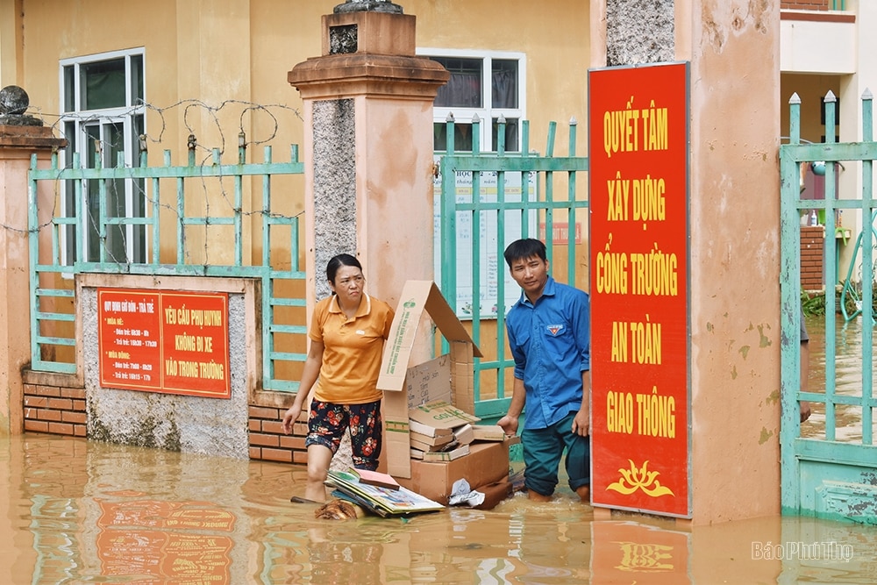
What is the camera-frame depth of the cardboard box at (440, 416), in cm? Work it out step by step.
Edges: (409, 418), (479, 418)
Actual size parallel to the image plane: about 37.3 cm
Size in the image = 479 - 409 = 70 px
Focal length: about 1280 px
Depth = focal length * actual size / size in the image = 1280 * 37.3 / 70 = 682.1 cm
